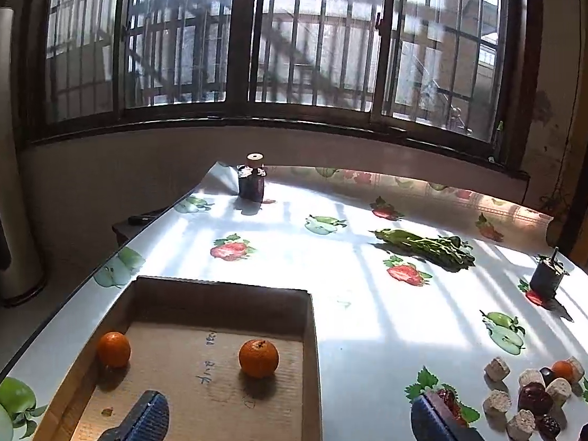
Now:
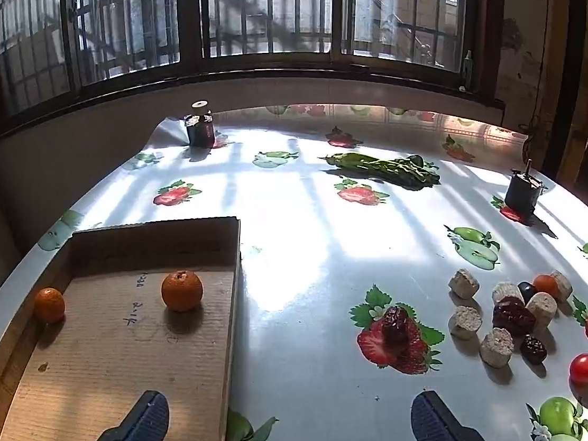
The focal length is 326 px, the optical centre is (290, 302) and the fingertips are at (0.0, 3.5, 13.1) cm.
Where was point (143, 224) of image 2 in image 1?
[215, 283]
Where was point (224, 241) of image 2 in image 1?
[293, 312]
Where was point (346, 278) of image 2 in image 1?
[399, 358]
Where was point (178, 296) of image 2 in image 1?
[257, 364]
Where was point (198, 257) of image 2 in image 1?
[266, 324]
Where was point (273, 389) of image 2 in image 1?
out of view
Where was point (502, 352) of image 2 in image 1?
[526, 430]
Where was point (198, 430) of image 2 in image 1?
out of view
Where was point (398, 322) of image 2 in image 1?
[447, 403]
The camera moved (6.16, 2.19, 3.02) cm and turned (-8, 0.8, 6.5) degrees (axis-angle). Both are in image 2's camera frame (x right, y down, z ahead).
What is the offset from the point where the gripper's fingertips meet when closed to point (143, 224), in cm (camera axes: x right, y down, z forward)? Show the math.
Match in image 1: (215, 283)
Lens distortion: too large to triangulate
Depth ≈ 30.2 cm
Right of the camera ≈ -15.0 cm
Down from the camera ≈ -7.9 cm
Offset = (right, down, depth) − fingertips = (-15.0, -7.9, 30.2) − (0.0, 3.5, 13.1) = (-15.0, -11.4, 17.1) cm
Between the fingers? no
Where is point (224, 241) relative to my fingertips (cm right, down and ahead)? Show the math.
Match in image 1: (293, 312)
Lens distortion: small
Without the rotation = (293, 312) rotated by (8, -0.8, -6.5) degrees = (287, 266)
Parallax in x = 287 − 224 = 63 px
Pixels from centre = 287 − 290 = -3 px
Depth = (focal length × move right − pixels from centre × move ahead) / parallax = (326 × 6.16 − (-3) × 3.02) / 63 = (2008.16 − (-9.06)) / 63 = 2017.22 / 63 = 32.0 cm
Right of the camera ≈ -6.7 cm
Down from the camera ≈ -6.2 cm
Offset = (right, down, depth) − fingertips = (-6.7, -6.2, 32.0) − (0.0, 3.5, 13.1) = (-6.7, -9.7, 18.9) cm
Between the fingers? no
